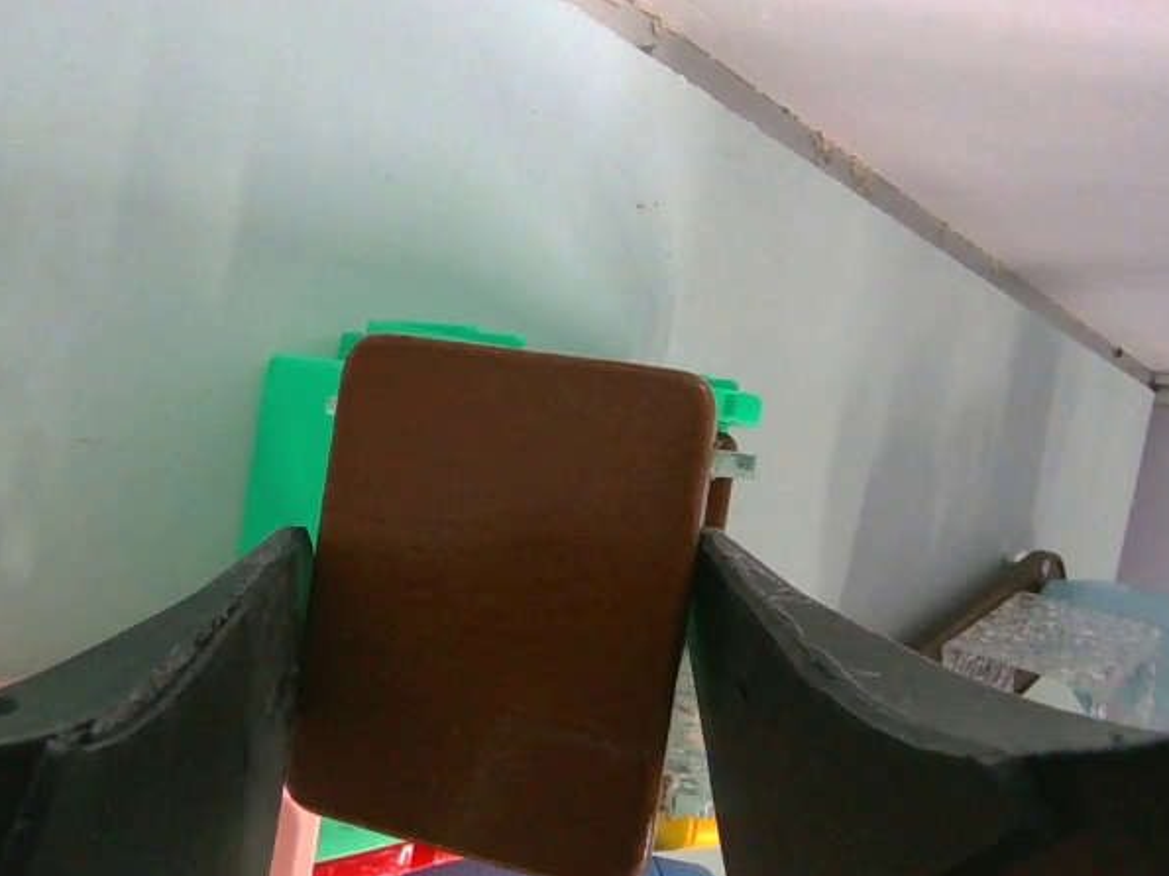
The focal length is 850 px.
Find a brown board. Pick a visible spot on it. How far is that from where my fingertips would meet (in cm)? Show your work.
Where the fingertips would meet: pixel (508, 545), depth ≈ 14.9 cm
Brown board: pixel (503, 613), depth ≈ 12.7 cm
Forward = object depth - fingertip depth = 12.7 - 14.9 = -2.2 cm
Right of the fingertips ≈ 0.0 cm
Down from the fingertips ≈ 0.8 cm
Distance = √(forward² + right² + down²) = √((-2.2)² + 0.0² + 0.8²) = 2.3 cm
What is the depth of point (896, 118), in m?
0.375
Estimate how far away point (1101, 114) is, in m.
0.338
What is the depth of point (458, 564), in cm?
12.9
